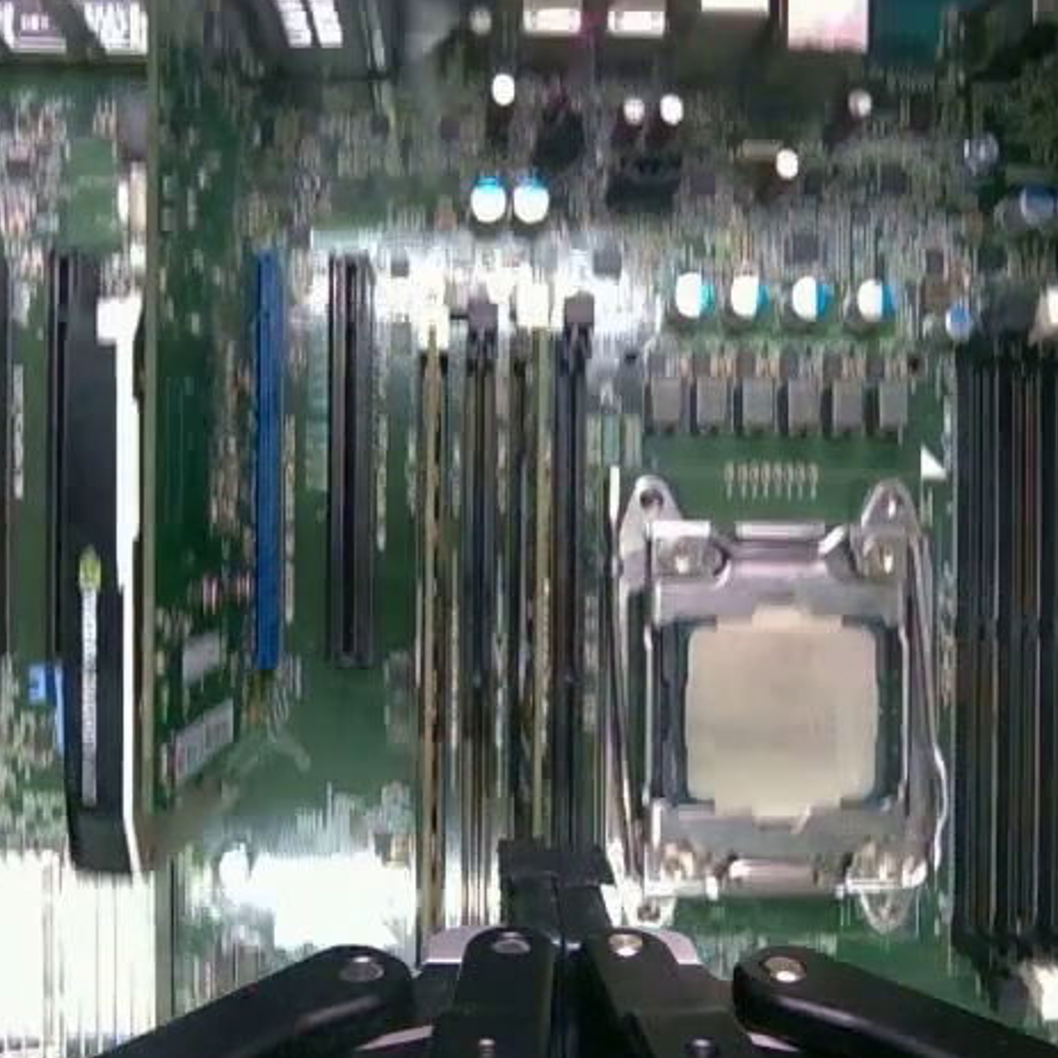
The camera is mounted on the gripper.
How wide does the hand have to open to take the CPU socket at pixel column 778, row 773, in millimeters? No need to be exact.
74
